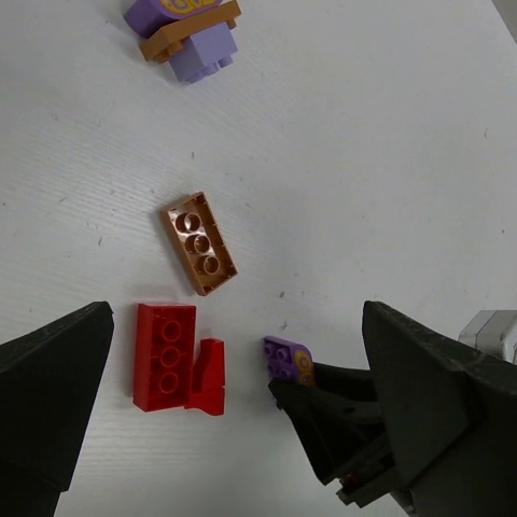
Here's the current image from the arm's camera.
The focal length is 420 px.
<question>The length of the purple lego at pixel <208, 49> is what? Report lengths in cm. No need to be exact.</question>
<answer>Around 4 cm, longest side.</answer>
<question>Quick one: depth of the purple lego at pixel <208, 49>? Report lengths in cm. No need to be exact.</question>
<answer>26 cm from the camera.</answer>
